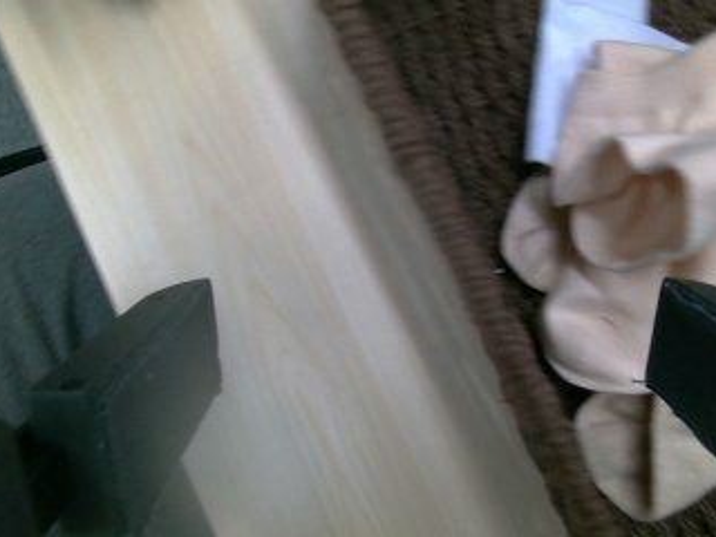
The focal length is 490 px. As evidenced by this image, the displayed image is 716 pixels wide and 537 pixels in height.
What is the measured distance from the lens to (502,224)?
231 mm

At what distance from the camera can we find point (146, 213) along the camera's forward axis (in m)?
0.260

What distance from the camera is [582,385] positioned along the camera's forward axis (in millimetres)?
197

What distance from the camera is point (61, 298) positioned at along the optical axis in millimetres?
350

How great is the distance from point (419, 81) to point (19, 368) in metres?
0.326

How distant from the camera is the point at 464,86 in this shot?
9.31 inches

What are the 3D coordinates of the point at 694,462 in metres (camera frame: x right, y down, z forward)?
(0.136, 0.078, 0.186)

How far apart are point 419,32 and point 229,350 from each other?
186mm

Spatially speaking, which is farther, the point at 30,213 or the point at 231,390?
the point at 30,213

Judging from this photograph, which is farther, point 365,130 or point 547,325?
point 365,130

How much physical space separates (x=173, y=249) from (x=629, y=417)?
231mm

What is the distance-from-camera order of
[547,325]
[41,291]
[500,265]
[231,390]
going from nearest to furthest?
[547,325] < [500,265] < [231,390] < [41,291]

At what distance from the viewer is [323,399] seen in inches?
9.66

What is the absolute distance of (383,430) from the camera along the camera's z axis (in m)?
0.241

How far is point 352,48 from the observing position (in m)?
0.133

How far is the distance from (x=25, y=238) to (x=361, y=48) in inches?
12.51

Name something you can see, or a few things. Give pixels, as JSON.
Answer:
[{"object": "cloth", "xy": [685, 202]}]

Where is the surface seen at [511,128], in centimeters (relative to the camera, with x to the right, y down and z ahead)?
(7.5, -6.8, 23.3)
